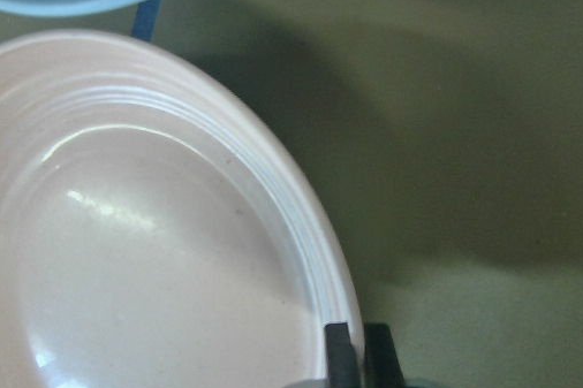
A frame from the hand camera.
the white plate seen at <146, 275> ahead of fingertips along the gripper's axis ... 1.6 inches.
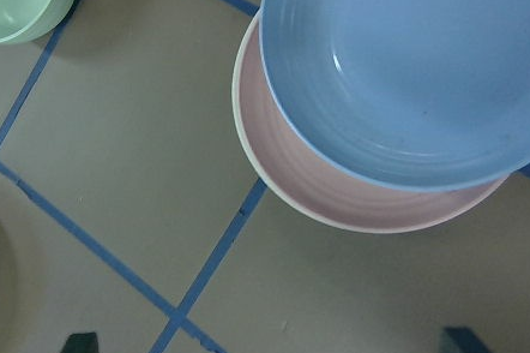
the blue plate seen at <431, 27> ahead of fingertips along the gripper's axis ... 7.7 inches.
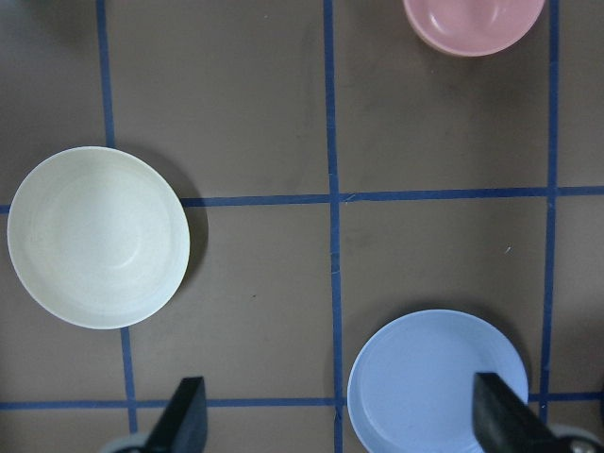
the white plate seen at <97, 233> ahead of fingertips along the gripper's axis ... 13.2 inches.
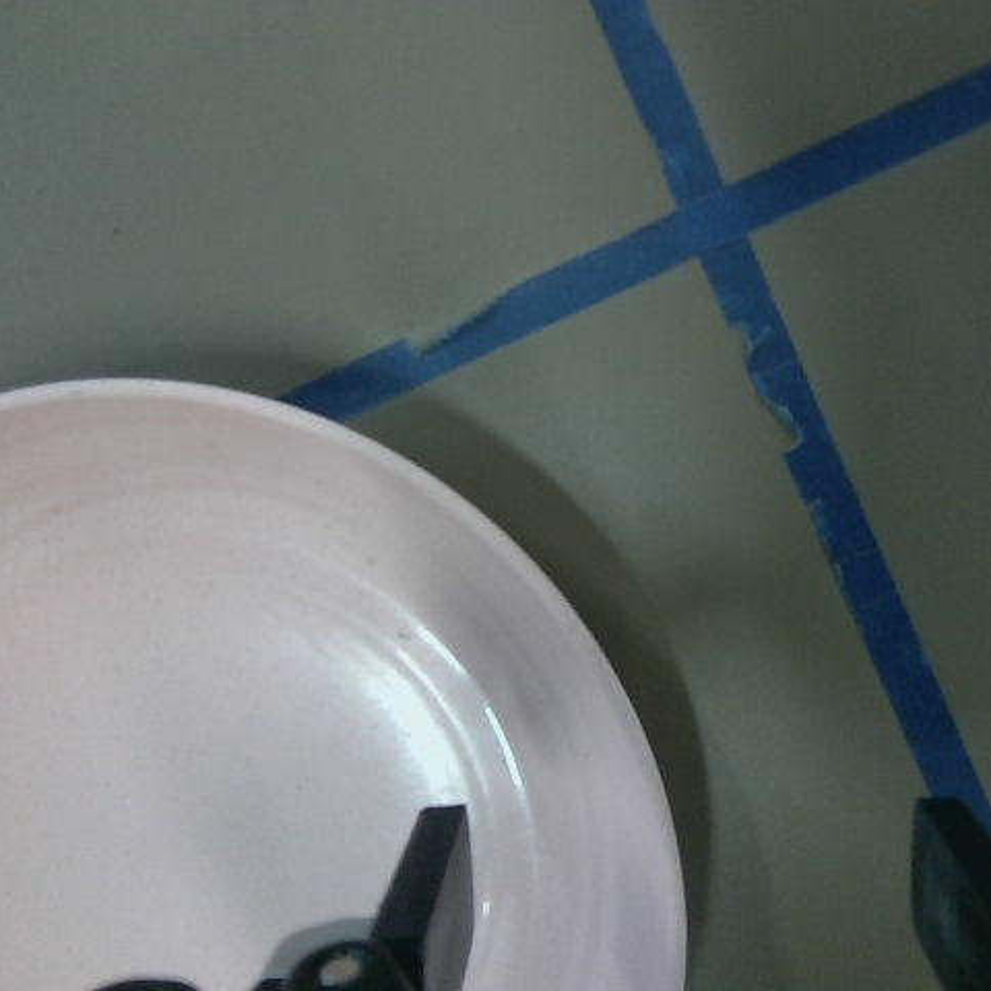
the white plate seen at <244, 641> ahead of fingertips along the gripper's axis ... 1.5 inches.
